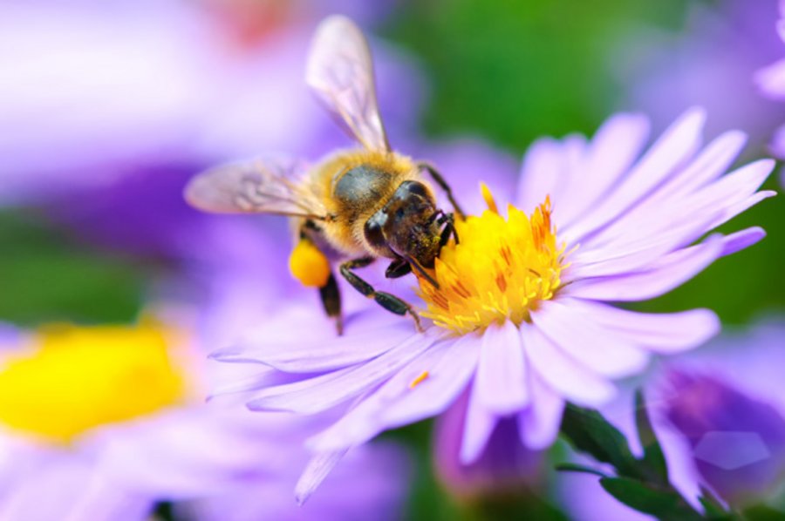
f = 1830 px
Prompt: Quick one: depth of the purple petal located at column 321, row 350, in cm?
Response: Approximately 7.6 cm

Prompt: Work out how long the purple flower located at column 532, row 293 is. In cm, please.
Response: Approximately 2.3 cm

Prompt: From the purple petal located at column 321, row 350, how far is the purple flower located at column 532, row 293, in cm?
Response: Approximately 0.9 cm

